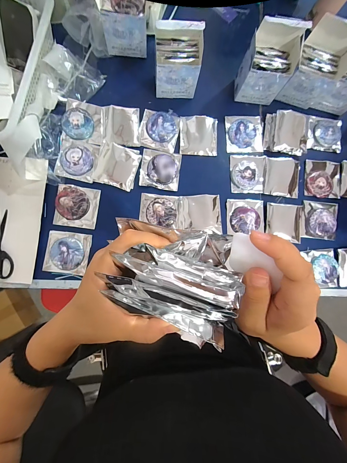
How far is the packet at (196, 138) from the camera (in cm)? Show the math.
Endpoints: (198, 115), (198, 155)
Real size ≈ 10.0 cm
Size in the image = 155 - 115 = 40 px
Focal length ≈ 220 px
Depth = focal length · real size / size in the image = 220 · 10.0 / 40 = 55.0 cm
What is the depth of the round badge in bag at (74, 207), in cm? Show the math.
Endpoints: (54, 203), (98, 209)
Real size ≈ 10.1 cm
Size in the image = √((98 - 54)² + (209 - 203)²) = 44 px
Depth = focal length · real size / size in the image = 220 · 10.1 / 44 = 50.5 cm
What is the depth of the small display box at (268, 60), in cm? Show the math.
Endpoints: (288, 18), (251, 104)
Real size ≈ 21.4 cm
Size in the image = √((288 - 251)² + (104 - 18)²) = 94 px
Depth = focal length · real size / size in the image = 220 · 21.4 / 94 = 50.1 cm
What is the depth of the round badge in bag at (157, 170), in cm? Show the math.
Endpoints: (140, 167), (179, 174)
Real size ≈ 9.6 cm
Size in the image = √((179 - 140)² + (174 - 167)²) = 40 px
Depth = focal length · real size / size in the image = 220 · 9.6 / 40 = 52.8 cm
